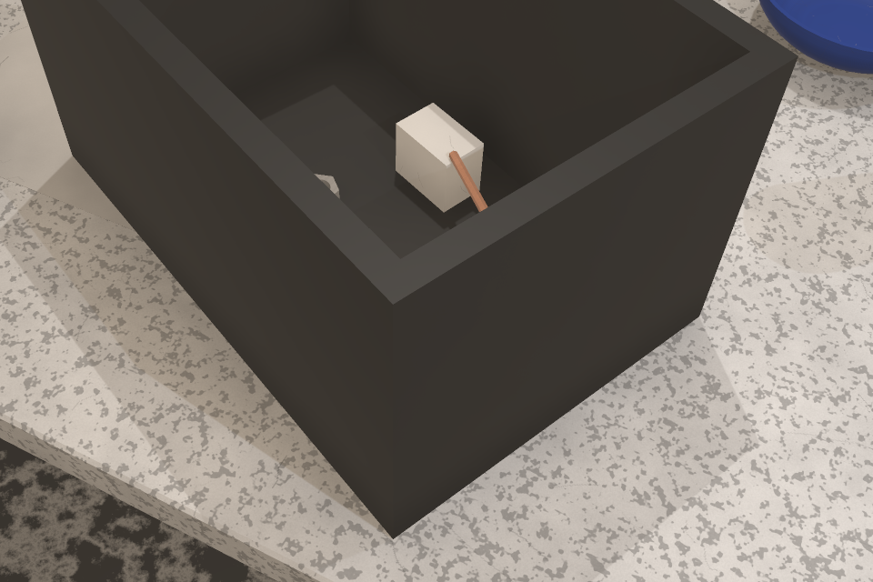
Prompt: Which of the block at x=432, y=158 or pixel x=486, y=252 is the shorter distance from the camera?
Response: Pixel x=486, y=252.

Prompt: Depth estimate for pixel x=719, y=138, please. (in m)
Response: 0.414 meters.

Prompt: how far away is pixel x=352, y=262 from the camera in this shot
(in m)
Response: 0.340 meters.

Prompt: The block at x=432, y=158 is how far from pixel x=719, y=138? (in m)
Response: 0.185 meters.

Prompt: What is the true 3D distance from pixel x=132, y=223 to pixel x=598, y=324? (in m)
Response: 0.263 meters.

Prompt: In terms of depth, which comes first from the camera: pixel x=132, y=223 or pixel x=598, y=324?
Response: Pixel x=598, y=324.

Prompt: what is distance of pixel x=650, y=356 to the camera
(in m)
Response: 0.530 meters.

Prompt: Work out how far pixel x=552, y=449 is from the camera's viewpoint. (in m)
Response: 0.495 meters.

